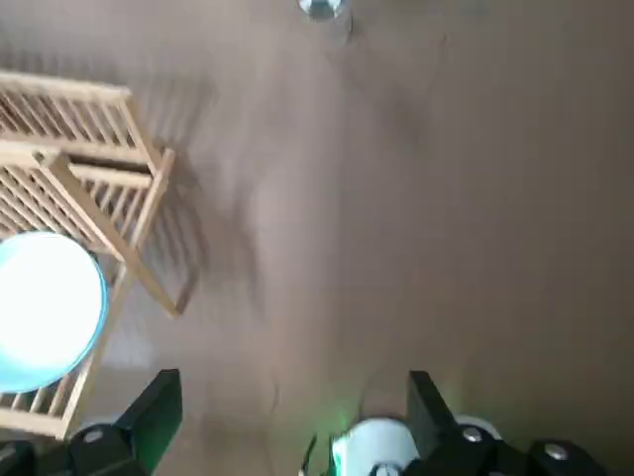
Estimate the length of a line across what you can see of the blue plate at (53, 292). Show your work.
Real size ≈ 17.5 cm
Opposite edges: (53, 234), (53, 381)
Size in the image = 381 - 234 = 147 px
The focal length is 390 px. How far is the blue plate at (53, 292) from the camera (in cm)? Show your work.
Depth = focal length · real size / size in the image = 390 · 17.5 / 147 = 46.4 cm
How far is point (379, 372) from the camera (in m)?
0.68
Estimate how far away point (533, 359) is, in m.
0.65
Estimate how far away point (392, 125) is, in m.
0.56
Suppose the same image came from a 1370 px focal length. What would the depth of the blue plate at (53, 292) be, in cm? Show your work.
Depth = focal length · real size / size in the image = 1370 · 17.5 / 147 = 163.1 cm
